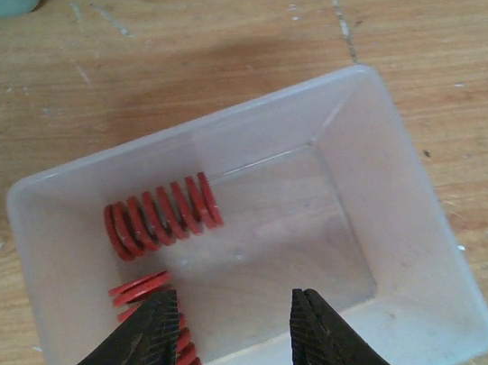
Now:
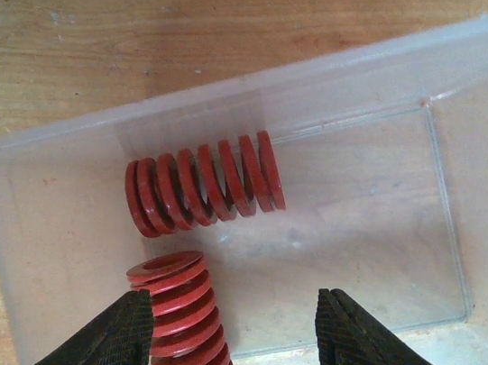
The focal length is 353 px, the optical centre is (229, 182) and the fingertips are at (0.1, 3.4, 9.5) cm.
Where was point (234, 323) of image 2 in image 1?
[200, 331]
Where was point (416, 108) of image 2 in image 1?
[307, 148]
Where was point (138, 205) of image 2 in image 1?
[115, 234]
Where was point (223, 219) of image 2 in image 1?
[180, 238]
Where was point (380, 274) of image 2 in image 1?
[307, 274]
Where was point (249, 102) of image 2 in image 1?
[186, 145]
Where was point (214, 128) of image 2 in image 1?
[165, 171]
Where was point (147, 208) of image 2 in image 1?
[122, 236]
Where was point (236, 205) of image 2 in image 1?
[189, 227]
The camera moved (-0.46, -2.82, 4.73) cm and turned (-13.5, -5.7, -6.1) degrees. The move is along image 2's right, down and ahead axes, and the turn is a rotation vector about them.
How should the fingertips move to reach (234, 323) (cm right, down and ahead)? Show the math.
Match in image 1: (200, 331)
Lens distortion: small
Without the rotation = (200, 331) rotated by (13.5, 5.7, 6.1) degrees = (226, 238)
Shift in y = 238 - 323 = -85 px
Pixels from centre = 238 - 182 = 56 px
Depth = (focal length * move down - pixels from centre * move ahead) / shift = (353 * (-2.82) - 56 * 4.73) / (-85) = (-995.46 - 264.88) / (-85) = -1260.34 / (-85) = 14.8 cm
Right of the camera = (x - centre x) * depth / focal length = (234 - 229) * 14.8 / 353 = 0.2 cm
Down from the camera = (y - centre y) * depth / focal length = (323 - 182) * 14.8 / 353 = 5.9 cm
Offset = (right, down, depth) - fingertips = (0.2, 5.9, 14.8) - (0.1, 3.4, 9.5) = (0.1, 2.5, 5.3) cm
Between the fingers? no
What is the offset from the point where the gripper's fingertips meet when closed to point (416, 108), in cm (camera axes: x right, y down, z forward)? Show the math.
Match in image 1: (307, 148)
Lens distortion: small
Without the rotation = (307, 148) rotated by (13.5, 5.7, 6.1) degrees = (358, 70)
Shift in x = 358 - 416 = -58 px
Pixels from centre = 358 - 229 = 129 px
Depth = (focal length * move right - pixels from centre * move ahead) / shift = (353 * (-0.46) - 129 * 4.73) / (-58) = (-162.38 - 610.17) / (-58) = -772.55 / (-58) = 13.3 cm
Right of the camera = (x - centre x) * depth / focal length = (416 - 229) * 13.3 / 353 = 7.0 cm
Down from the camera = (y - centre y) * depth / focal length = (108 - 182) * 13.3 / 353 = -2.8 cm
Offset = (right, down, depth) - fingertips = (7.0, -2.8, 13.3) - (0.1, 3.4, 9.5) = (6.9, -6.2, 3.8) cm
Between the fingers? no
